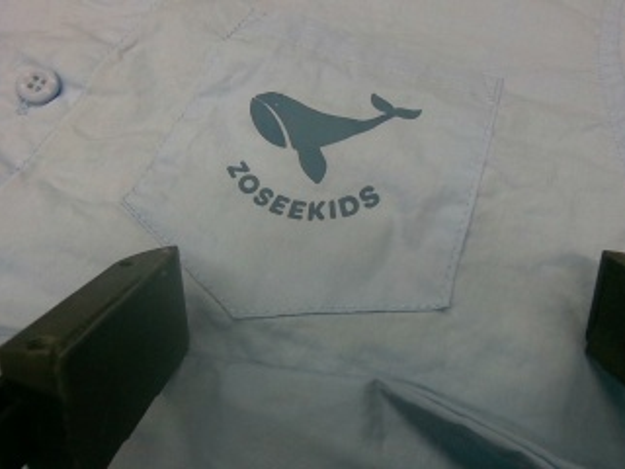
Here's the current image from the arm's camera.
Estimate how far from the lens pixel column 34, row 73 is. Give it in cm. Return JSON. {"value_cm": 15.3}
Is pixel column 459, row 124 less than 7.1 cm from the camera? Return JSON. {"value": false}
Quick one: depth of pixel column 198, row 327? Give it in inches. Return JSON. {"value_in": 3.8}
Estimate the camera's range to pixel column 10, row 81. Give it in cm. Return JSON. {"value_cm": 15.5}
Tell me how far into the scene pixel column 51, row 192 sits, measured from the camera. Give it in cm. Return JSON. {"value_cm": 13.2}
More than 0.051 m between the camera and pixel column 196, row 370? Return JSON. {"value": true}
